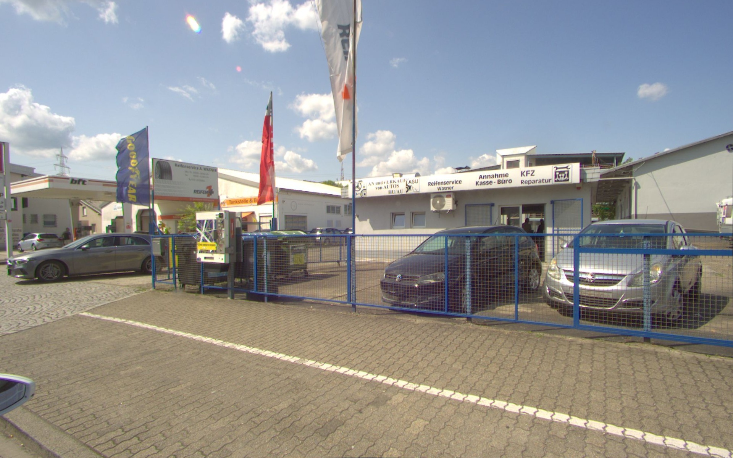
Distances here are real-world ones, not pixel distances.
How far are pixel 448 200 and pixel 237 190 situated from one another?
23.2 m

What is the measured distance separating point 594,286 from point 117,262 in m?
13.4

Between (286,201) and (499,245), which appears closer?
(499,245)

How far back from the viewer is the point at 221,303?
715 centimetres

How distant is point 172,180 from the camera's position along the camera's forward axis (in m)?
9.85

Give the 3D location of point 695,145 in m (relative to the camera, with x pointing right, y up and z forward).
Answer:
(22.44, 5.97, 25.57)

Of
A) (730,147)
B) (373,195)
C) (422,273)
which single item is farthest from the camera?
(730,147)

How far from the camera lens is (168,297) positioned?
7991 millimetres

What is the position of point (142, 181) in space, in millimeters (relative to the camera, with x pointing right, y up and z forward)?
(-10264, 2413, 17142)

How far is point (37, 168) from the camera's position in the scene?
5782cm

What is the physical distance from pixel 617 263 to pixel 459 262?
1.85 m

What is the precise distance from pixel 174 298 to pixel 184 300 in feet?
1.30

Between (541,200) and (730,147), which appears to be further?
(730,147)

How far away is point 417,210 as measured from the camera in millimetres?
15821

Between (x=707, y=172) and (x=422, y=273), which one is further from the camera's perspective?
(x=707, y=172)

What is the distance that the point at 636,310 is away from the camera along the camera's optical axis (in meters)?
4.54

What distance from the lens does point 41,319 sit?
256 inches

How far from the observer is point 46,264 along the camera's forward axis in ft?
36.4

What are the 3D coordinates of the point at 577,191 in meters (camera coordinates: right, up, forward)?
(7.13, 1.45, 12.73)

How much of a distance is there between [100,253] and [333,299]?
875cm

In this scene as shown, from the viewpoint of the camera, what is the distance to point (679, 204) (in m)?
26.4

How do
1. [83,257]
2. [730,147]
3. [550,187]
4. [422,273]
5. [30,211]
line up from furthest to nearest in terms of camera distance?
[30,211] > [730,147] > [550,187] > [83,257] > [422,273]

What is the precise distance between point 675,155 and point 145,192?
110 ft
